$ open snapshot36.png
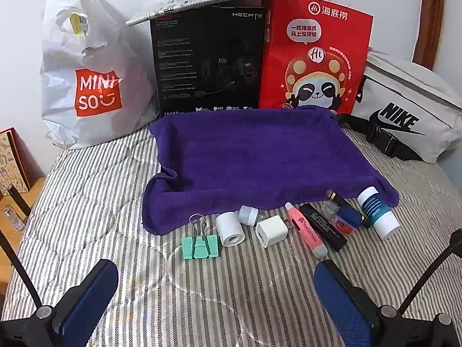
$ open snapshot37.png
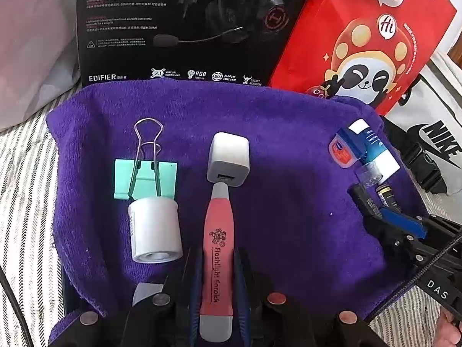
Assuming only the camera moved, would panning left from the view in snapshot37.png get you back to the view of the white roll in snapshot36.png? Yes.
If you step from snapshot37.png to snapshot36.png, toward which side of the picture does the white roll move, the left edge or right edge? Right edge.
